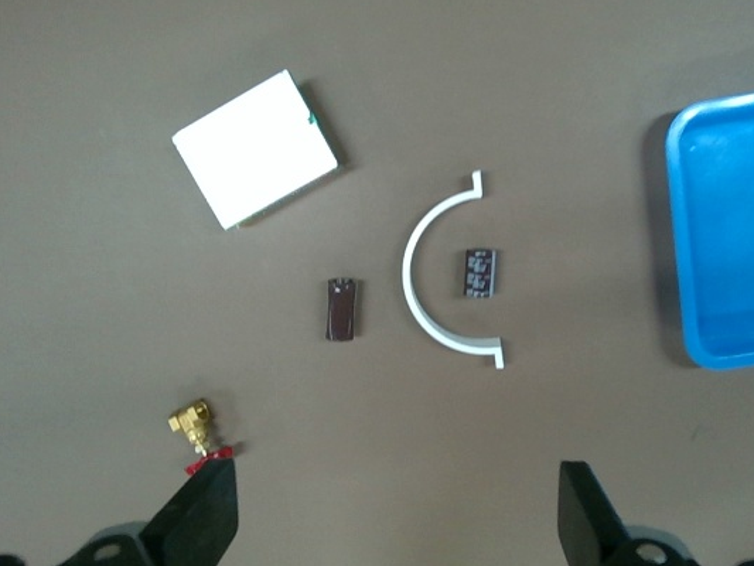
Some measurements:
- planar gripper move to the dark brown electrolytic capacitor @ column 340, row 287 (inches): left by 3.3 / up by 0.9
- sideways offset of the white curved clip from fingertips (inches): right by 2.2
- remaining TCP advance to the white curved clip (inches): 15.6
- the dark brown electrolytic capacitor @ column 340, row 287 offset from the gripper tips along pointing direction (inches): 15.5
